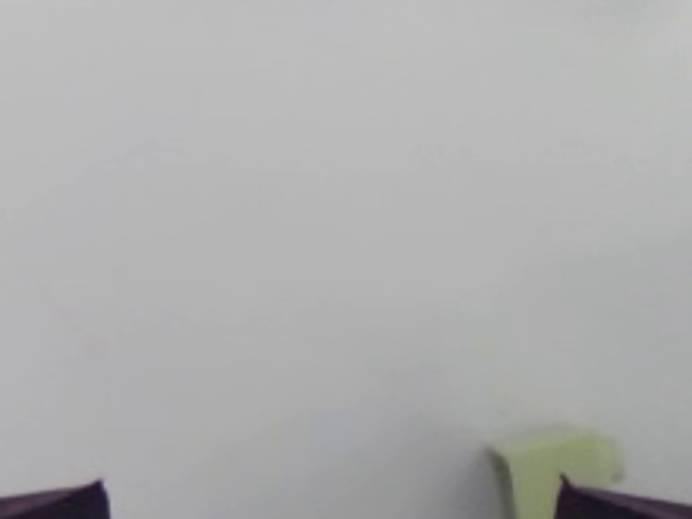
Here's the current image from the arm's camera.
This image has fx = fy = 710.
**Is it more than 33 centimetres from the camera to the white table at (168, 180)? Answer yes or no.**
No.

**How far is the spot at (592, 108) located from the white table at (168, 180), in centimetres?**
10.9 centimetres.

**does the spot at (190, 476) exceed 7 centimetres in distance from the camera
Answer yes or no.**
Yes.

